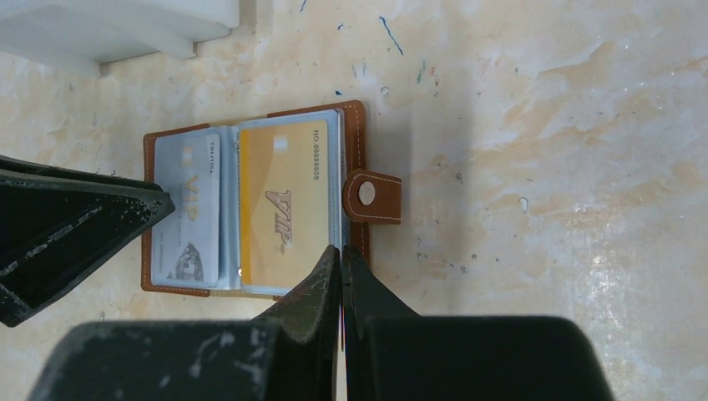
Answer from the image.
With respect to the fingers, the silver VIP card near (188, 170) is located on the left.
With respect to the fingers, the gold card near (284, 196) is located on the left.
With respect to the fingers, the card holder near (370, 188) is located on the right.
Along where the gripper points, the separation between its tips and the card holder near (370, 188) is 3 centimeters.
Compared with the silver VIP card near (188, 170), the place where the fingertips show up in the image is lower.
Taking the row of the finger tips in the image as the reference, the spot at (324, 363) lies below it.
